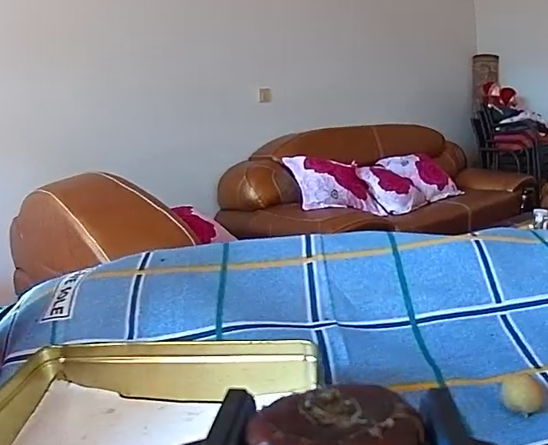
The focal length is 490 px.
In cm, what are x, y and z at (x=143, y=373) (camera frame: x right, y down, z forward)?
(-9.0, 9.9, 31.2)

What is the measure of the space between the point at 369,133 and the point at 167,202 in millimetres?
1439

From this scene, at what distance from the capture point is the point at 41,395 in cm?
30.0

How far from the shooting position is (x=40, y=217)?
58.05 inches

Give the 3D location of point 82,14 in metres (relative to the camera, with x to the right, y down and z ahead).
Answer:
(-1.022, -1.103, 2.284)

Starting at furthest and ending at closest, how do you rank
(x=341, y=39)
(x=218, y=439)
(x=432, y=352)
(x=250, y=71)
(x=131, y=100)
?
(x=341, y=39) → (x=250, y=71) → (x=131, y=100) → (x=432, y=352) → (x=218, y=439)

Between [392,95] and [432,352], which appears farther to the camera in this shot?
[392,95]

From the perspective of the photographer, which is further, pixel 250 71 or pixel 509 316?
pixel 250 71

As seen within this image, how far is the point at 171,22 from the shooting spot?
8.486ft

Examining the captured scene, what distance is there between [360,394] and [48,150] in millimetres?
2510

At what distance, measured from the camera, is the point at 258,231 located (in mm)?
2458

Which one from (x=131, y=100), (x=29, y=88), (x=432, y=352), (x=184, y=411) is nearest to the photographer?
(x=184, y=411)

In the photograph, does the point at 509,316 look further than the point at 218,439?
Yes

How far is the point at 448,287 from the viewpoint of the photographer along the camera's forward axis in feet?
1.295

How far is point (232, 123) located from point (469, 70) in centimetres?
264.7

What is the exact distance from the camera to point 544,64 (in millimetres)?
3805

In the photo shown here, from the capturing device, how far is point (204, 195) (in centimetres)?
284.4

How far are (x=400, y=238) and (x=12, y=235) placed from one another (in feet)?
6.168

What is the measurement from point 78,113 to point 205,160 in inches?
31.57

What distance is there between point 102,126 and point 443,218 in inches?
75.04

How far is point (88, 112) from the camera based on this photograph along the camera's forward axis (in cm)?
238.7

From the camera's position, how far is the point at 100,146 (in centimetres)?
244.7

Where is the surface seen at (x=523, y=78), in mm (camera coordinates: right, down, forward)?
(2254, -1400, 3996)
